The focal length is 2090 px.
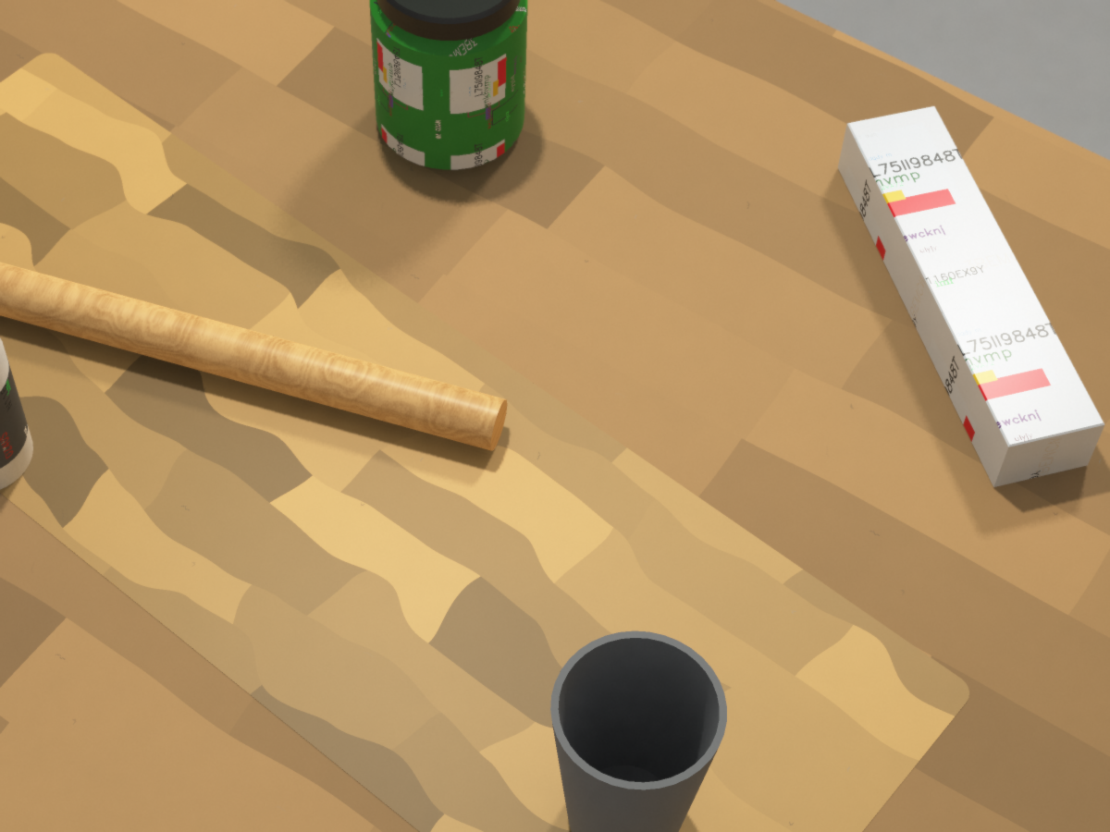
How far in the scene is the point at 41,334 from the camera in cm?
100.6

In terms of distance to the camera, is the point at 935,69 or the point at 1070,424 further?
the point at 935,69

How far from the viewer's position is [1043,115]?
87.61 inches

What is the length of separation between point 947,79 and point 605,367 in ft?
4.435

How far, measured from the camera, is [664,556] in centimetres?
94.5

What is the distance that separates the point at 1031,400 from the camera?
37.75 inches

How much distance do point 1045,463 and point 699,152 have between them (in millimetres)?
251

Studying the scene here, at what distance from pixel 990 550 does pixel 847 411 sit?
3.80 inches

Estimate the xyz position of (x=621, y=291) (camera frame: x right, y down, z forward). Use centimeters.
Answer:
(3.3, -6.2, 103.3)

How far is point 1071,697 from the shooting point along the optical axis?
35.83 inches

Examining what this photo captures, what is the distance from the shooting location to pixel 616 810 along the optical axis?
0.798 meters

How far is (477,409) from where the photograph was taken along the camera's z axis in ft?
3.141

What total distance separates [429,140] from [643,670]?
34.2 cm

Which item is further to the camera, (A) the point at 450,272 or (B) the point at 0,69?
(B) the point at 0,69

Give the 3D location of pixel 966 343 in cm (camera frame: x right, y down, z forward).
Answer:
(19.2, -3.4, 97.7)

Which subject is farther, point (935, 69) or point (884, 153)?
point (935, 69)

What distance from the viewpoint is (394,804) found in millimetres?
871
